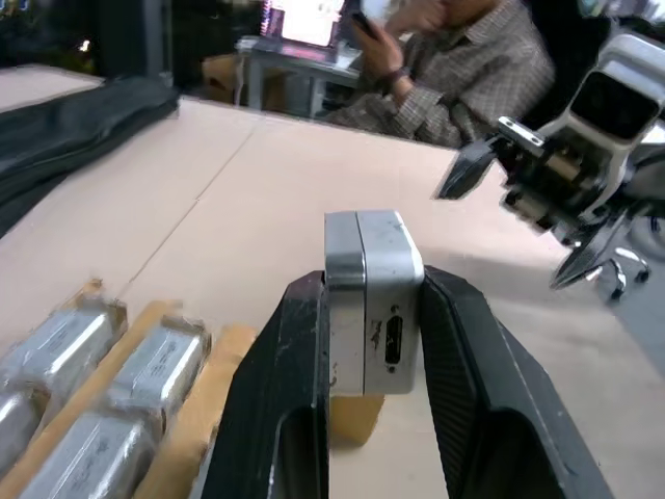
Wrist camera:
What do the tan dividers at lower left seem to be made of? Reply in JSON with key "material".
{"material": "cardboard"}
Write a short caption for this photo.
A robot gripper holds a small silver device above a pale table while a person sits in the background.
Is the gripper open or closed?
The gripper is closed on a small silver object.
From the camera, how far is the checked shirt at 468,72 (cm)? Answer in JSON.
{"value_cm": 87.3}
